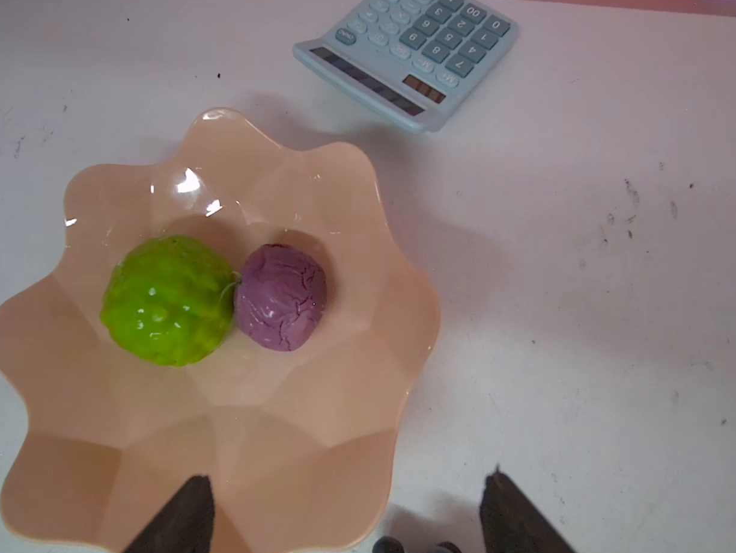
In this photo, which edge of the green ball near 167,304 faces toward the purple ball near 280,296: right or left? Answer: right
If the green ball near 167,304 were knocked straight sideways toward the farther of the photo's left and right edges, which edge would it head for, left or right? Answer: right
